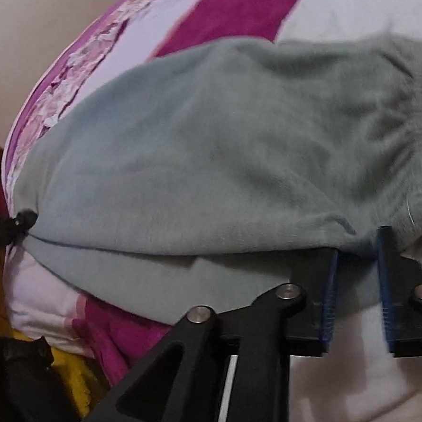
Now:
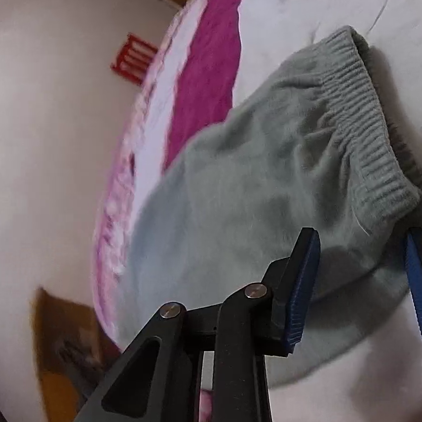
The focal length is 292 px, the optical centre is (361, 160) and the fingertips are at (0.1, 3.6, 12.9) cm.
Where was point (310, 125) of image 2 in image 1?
[394, 104]
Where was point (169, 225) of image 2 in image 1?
[147, 107]
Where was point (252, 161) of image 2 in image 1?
[304, 99]
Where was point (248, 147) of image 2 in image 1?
[311, 85]
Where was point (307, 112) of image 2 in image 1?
[396, 91]
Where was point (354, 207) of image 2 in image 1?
[409, 195]
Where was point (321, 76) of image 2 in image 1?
[416, 68]
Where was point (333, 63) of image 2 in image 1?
out of view
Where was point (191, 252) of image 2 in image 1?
[159, 146]
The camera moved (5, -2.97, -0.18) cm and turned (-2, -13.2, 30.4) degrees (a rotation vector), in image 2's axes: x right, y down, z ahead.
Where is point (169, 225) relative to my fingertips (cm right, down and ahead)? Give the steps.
Same point in image 1: (147, 107)
Lens distortion: large, but it has little effect on this depth
Without the rotation = (147, 107) rotated by (2, 13.2, -30.4) degrees = (234, 189)
Disparity in x = 234 - 169 = 65 px
Pixels from centre = 234 - 361 = -127 px
Depth = (focal length * move right - pixels from centre * move ahead) / disparity = (292 * 5 - (-127) * (-0.18)) / 65 = (1460 - 22.86) / 65 = 1437.14 / 65 = 22.1 cm
Right of the camera ~ -17.5 cm
Down from the camera ~ 6.0 cm
Offset = (right, down, depth) - fingertips = (-17.5, 6.0, 22.1) - (0.1, 3.6, 12.9) = (-17.6, 2.4, 9.2) cm
If I closed now, would that point be between the fingertips? no
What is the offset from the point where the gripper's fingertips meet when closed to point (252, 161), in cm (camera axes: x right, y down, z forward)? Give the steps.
Same point in image 1: (304, 99)
Lens distortion: small
Without the rotation = (304, 99) rotated by (2, 13.2, -30.4) degrees = (344, 110)
Disparity in x = 344 - 252 = 92 px
Pixels from centre = 344 - 361 = -17 px
Depth = (focal length * move right - pixels from centre * move ahead) / disparity = (292 * 5 - (-17) * (-0.18)) / 92 = (1460 - 3.06) / 92 = 1456.94 / 92 = 15.8 cm
Right of the camera ~ -6.2 cm
Down from the camera ~ 0.0 cm
Offset = (right, down, depth) - fingertips = (-6.2, 0.0, 15.8) - (0.1, 3.6, 12.9) = (-6.3, -3.6, 2.9) cm
If I closed now, would that point be between the fingertips? no
